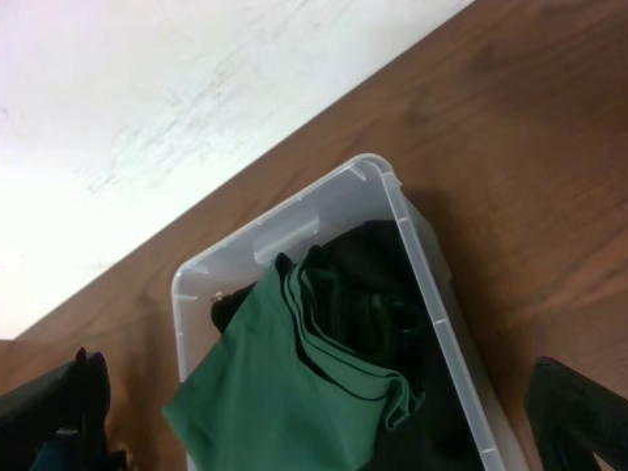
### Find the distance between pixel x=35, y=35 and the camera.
40 cm.

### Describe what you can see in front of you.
A clear plastic bin sits on a brown wood-look surface, with crumpled green and black fabric inside it. A plain white surface fills the upper left, and the dark gripper fingers show at the lower left and right edges.

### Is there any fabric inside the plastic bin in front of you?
Yes, there is fabric inside the bin.

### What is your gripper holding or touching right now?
Nothing, as far as can be seen.

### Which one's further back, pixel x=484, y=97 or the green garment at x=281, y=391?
Pixel x=484, y=97.

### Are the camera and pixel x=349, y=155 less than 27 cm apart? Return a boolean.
False

